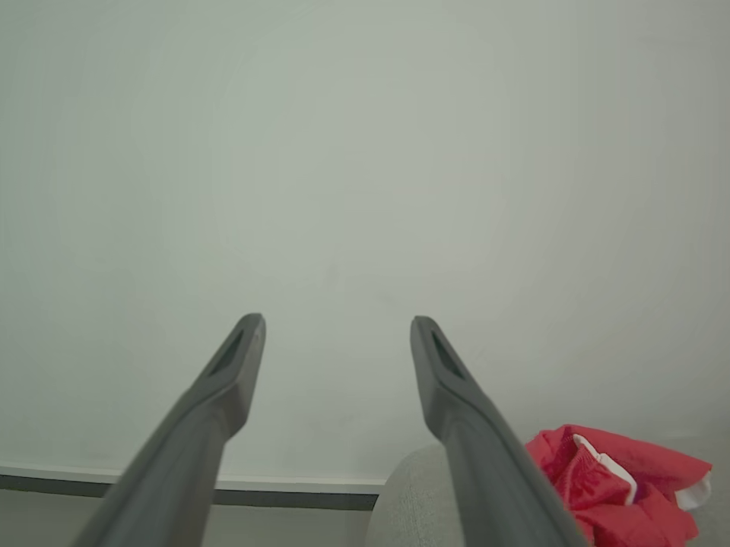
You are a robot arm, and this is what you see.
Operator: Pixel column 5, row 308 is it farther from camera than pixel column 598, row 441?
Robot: yep
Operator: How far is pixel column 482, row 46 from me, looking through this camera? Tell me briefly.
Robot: Maybe 54 centimeters.
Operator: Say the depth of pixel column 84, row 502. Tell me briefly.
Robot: Roughly 65 centimeters from the viewpoint.
